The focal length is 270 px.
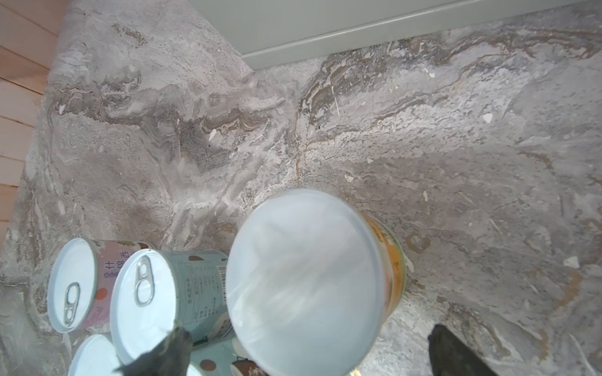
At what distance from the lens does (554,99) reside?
0.15m

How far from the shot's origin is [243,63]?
277mm

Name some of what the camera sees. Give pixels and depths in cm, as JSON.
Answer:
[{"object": "white-lidded can", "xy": [303, 286], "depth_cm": 10.8}]

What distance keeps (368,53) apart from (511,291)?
0.18m

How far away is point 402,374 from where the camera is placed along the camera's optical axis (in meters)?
0.16

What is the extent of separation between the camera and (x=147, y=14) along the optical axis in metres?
0.39

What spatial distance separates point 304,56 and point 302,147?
7.7 cm

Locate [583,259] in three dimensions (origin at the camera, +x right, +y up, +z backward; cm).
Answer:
(14.5, -3.4, -13.2)

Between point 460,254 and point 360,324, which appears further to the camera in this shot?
point 460,254

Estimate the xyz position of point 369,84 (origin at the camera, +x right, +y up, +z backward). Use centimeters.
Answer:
(5.3, 7.5, -20.6)

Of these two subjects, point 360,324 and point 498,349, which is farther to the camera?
point 498,349

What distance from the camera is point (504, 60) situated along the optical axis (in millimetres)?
165

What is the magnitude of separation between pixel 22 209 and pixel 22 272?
0.366ft

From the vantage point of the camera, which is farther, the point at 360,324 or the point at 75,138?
the point at 75,138

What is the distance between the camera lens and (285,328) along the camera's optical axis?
10.8cm

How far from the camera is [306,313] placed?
0.11 m

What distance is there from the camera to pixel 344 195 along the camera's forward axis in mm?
199

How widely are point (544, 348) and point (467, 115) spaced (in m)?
0.13
